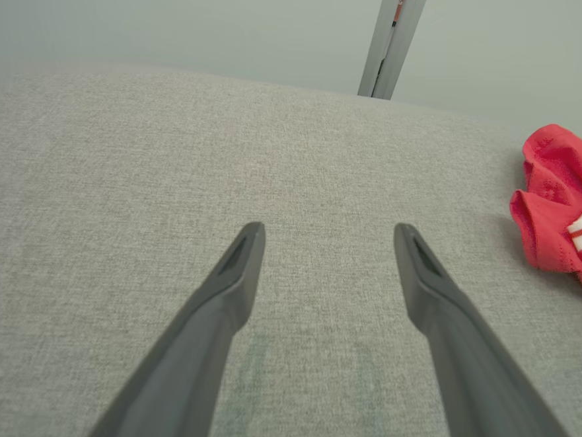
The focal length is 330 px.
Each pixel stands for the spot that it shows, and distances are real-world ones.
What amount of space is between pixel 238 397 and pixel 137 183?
13.9 cm

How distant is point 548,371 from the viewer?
0.485 ft

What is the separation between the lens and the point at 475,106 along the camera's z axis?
67.9cm

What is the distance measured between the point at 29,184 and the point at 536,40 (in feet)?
2.70

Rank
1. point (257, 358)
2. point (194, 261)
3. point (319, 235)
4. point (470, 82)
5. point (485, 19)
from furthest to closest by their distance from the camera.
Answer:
point (470, 82) > point (485, 19) > point (319, 235) > point (194, 261) > point (257, 358)

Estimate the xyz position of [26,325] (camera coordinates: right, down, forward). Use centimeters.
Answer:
(-11.0, 4.5, 14.0)

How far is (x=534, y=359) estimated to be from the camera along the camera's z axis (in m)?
0.15

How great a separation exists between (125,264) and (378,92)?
2.075ft

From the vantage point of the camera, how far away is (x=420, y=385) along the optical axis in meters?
0.14

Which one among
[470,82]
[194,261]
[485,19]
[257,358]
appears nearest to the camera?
[257,358]

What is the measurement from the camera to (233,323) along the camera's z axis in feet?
0.27

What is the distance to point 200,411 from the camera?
0.218 ft

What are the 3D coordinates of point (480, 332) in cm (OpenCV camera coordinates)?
(4.0, 2.4, 6.4)

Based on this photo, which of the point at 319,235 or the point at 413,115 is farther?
the point at 413,115

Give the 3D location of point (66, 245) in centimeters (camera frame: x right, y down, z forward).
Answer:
(-11.2, 1.4, 16.9)

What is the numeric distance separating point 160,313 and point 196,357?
0.09 meters

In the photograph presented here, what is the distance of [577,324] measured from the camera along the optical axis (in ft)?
0.55

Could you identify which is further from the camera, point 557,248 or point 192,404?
point 557,248

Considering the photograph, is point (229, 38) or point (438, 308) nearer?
point (438, 308)

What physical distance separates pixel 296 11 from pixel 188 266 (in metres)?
0.54

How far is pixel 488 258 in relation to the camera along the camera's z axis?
0.19 metres

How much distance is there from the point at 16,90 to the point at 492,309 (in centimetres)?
39.0

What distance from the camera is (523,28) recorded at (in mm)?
568
